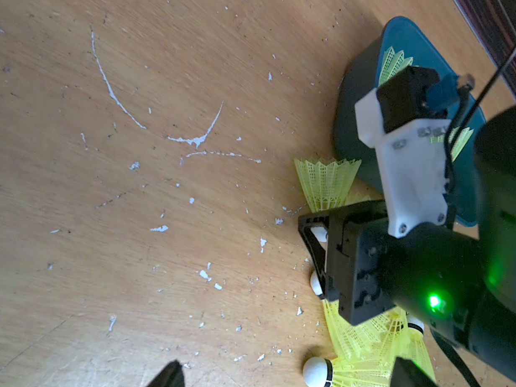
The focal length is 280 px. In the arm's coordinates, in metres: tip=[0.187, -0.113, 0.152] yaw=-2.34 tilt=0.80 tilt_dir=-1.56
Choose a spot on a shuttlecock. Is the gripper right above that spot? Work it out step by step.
Shuttlecock: at (354, 381)
Spot straight below the gripper: (166, 294)
Offset right in the image ≈ 0.181 m
Offset up in the image ≈ -0.102 m
Image right, in the arm's axes = (cos(yaw), sin(yaw)) = (cos(-2.34), sin(-2.34)) = (-0.696, -0.718)
Image up, in the arm's axes = (-sin(yaw), cos(yaw)) = (0.718, -0.696)
Move = offset right · image right + offset up · image up = 0.181 · (-0.696, -0.718) + (-0.102) · (0.718, -0.696) = (-0.199, -0.059) m
Goal = tip + move = (0.187, -0.113) + (-0.199, -0.059) = (-0.012, -0.172) m
Length of the move = √((-0.199)² + (-0.059)²) = 0.208 m
Lined up (within 0.02 m)? 0.208 ≥ 0.02, so no
